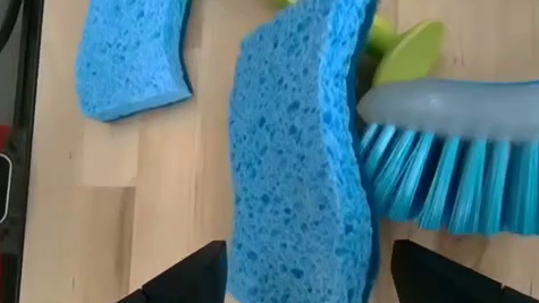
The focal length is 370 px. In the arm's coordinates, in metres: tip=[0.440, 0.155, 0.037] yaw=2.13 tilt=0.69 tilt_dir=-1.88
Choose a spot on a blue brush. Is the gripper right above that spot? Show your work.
Blue brush: at (466, 166)
Going straight down, the gripper lands at: (319, 252)
Gap right in the image ~ 0.041 m
Gap up in the image ~ 0.025 m
Image right, in the arm's axes = (cos(yaw), sin(yaw)) = (cos(2.13), sin(2.13)) = (-0.531, 0.848)
Image up, in the arm's axes = (-sin(yaw), cos(yaw)) = (-0.848, -0.531)
Move = gap right * image right + gap up * image up = 0.041 * (-0.531, 0.848) + 0.025 * (-0.848, -0.531) = (-0.043, 0.021) m
Goal = tip + move = (0.440, 0.155) + (-0.043, 0.021) = (0.397, 0.176) m
Length of the move = sqrt((-0.043)**2 + 0.021**2) = 0.048 m
Lined up (within 0.02 m)? 0.048 >= 0.02, so no
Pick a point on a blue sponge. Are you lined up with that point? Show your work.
Blue sponge: at (131, 73)
Going straight down, the gripper lands at: (319, 252)
Gap right in the image ~ -0.106 m
Gap up in the image ~ 0.087 m
Image right, in the arm's axes = (cos(yaw), sin(yaw)) = (cos(2.13), sin(2.13)) = (-0.531, 0.848)
Image up, in the arm's axes = (-sin(yaw), cos(yaw)) = (-0.848, -0.531)
Move = gap right * image right + gap up * image up = -0.106 * (-0.531, 0.848) + 0.087 * (-0.848, -0.531) = (-0.017, -0.136) m
Goal = tip + move = (0.440, 0.155) + (-0.017, -0.136) = (0.423, 0.019) m
Length of the move = sqrt((-0.017)**2 + (-0.136)**2) = 0.137 m
Lined up (within 0.02 m)? 0.137 >= 0.02, so no
